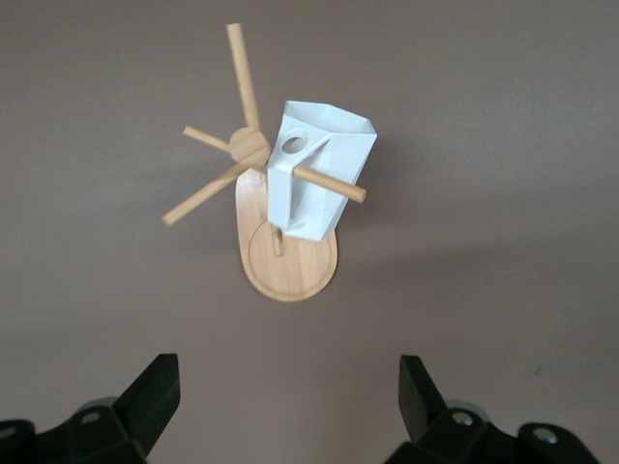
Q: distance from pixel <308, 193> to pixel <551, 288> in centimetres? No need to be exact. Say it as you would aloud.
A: forty-six centimetres
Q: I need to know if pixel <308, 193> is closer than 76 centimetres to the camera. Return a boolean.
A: true
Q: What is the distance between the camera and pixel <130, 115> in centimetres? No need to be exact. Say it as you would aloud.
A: fifty-two centimetres
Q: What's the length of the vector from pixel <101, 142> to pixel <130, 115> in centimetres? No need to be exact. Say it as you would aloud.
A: six centimetres
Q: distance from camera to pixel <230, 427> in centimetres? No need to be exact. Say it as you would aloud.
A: fifty-eight centimetres
